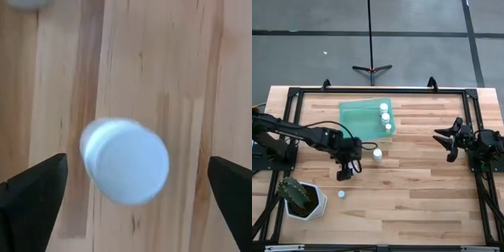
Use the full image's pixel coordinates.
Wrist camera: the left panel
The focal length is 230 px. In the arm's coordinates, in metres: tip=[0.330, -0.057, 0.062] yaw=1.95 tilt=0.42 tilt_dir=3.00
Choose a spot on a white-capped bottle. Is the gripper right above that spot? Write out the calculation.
White-capped bottle: at (125, 161)
Going straight down, the gripper lands at: (141, 167)
Offset right in the image ≈ -0.008 m
Offset up in the image ≈ 0.003 m
Image right, in the arm's axes = (cos(yaw), sin(yaw)) = (cos(1.95), sin(1.95)) = (-0.370, 0.929)
Image up, in the arm's axes = (-sin(yaw), cos(yaw)) = (-0.929, -0.370)
Move = offset right × image right + offset up × image up = -0.008 × (-0.370, 0.929) + 0.003 × (-0.929, -0.370) = (0.000, -0.009) m
Goal = tip + move = (0.330, -0.057) + (0.000, -0.009) = (0.330, -0.066) m
Length of the move = √(0.000² + (-0.009)²) = 0.009 m
Lined up (within 0.02 m)? 0.009 < 0.02, so yes
